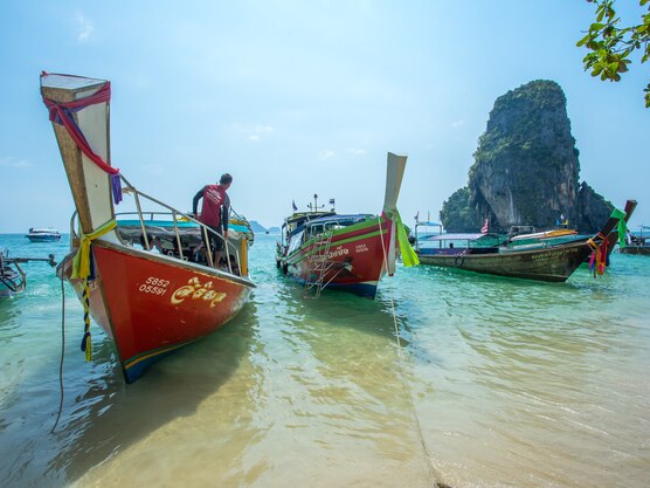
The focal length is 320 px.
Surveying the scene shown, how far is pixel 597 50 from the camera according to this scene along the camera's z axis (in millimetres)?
2275

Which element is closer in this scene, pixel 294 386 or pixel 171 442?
pixel 171 442

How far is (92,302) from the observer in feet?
14.8

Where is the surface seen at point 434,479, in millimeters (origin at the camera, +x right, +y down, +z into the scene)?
(881, 1886, 2504)

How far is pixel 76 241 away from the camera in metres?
4.38

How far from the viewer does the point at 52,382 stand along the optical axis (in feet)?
15.4

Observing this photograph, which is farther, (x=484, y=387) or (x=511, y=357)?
(x=511, y=357)

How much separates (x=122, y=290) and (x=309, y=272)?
7912mm

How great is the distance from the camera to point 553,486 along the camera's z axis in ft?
7.74

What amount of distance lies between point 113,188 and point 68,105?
3.04ft

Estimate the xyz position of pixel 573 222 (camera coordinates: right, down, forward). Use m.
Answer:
(56.80, -4.75, 69.95)

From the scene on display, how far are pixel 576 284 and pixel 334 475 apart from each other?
15752mm

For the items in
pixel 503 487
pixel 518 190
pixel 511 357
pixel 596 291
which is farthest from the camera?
pixel 518 190

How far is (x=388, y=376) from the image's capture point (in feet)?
14.9

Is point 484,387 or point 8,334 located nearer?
point 484,387

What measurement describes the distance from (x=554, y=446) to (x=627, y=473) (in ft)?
1.63

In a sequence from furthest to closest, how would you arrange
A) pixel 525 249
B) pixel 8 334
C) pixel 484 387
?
pixel 525 249 > pixel 8 334 > pixel 484 387

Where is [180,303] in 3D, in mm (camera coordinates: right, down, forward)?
(-2061, 860, 4643)

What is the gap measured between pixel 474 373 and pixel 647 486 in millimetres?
2206

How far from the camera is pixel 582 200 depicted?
7119cm

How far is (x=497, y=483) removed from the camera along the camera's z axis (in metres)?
2.41

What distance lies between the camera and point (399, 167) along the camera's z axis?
7.68m

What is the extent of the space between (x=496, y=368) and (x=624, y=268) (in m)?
22.4
